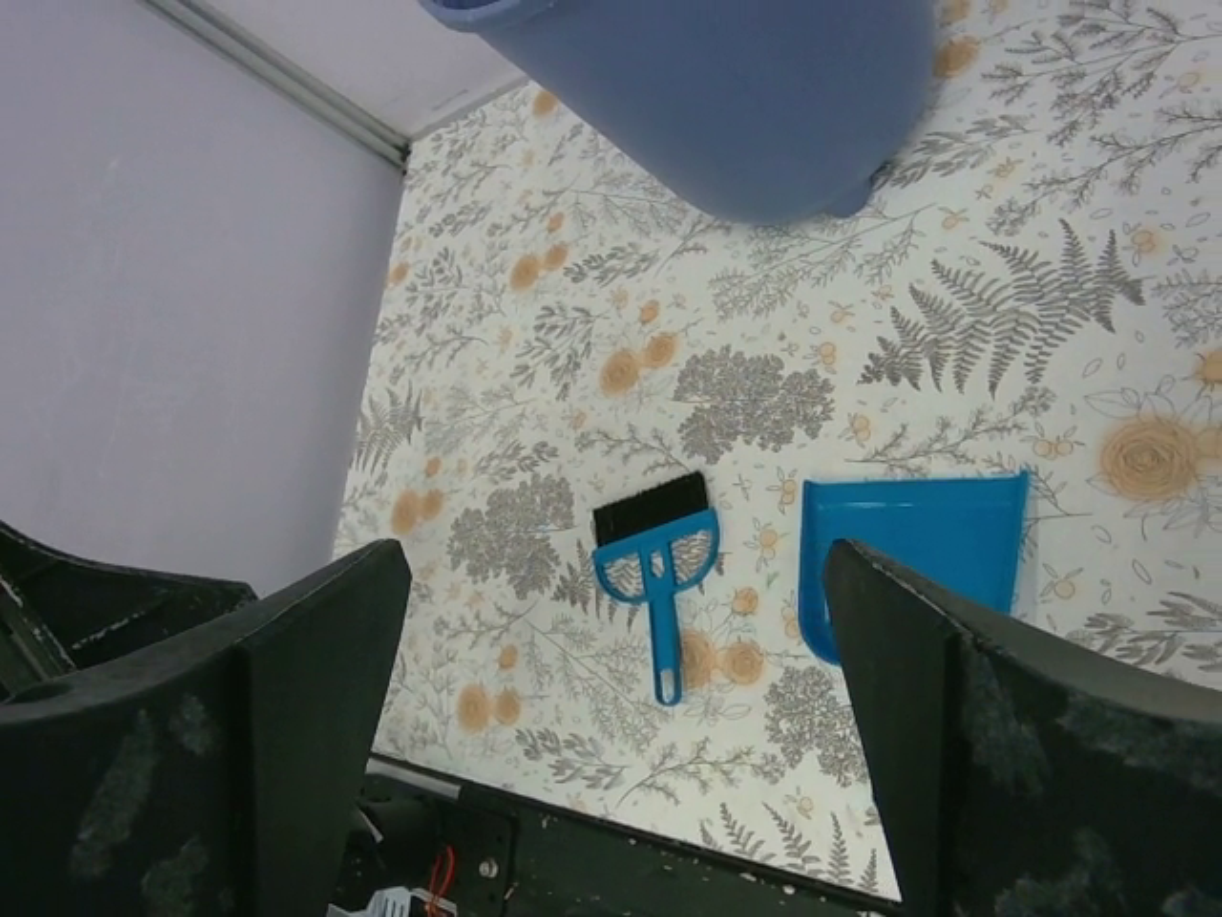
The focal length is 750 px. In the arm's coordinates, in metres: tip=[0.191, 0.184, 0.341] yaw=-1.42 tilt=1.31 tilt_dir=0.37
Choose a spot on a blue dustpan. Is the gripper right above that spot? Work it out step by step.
Blue dustpan: at (951, 530)
Going straight down, the gripper lands at: (1021, 674)
Error right in the picture ≈ -0.021 m
Error up in the picture ≈ 0.080 m
Picture right, in the arm's axes = (cos(yaw), sin(yaw)) = (cos(-1.42), sin(-1.42)) = (0.150, -0.989)
Picture up, in the arm's axes = (-sin(yaw), cos(yaw)) = (0.989, 0.150)
Move = error right × picture right + error up × picture up = -0.021 × (0.150, -0.989) + 0.080 × (0.989, 0.150) = (0.076, 0.033) m
New position = tip + move = (0.191, 0.184) + (0.076, 0.033) = (0.267, 0.217) m
Length of the move = √(0.076² + 0.033²) = 0.083 m
Lined up (within 0.02 m)? 0.083 ≥ 0.02, so no
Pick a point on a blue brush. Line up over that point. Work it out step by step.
Blue brush: at (659, 535)
Going straight down, the gripper lands at: (1021, 674)
Error right in the picture ≈ -0.219 m
Error up in the picture ≈ 0.112 m
Picture right, in the arm's axes = (cos(yaw), sin(yaw)) = (cos(-1.42), sin(-1.42)) = (0.150, -0.989)
Picture up, in the arm's axes = (-sin(yaw), cos(yaw)) = (0.989, 0.150)
Move = error right × picture right + error up × picture up = -0.219 × (0.150, -0.989) + 0.112 × (0.989, 0.150) = (0.078, 0.233) m
New position = tip + move = (0.191, 0.184) + (0.078, 0.233) = (0.269, 0.417) m
Length of the move = √(0.078² + 0.233²) = 0.246 m
Lined up to begin with (within 0.02 m)? 0.246 ≥ 0.02, so no
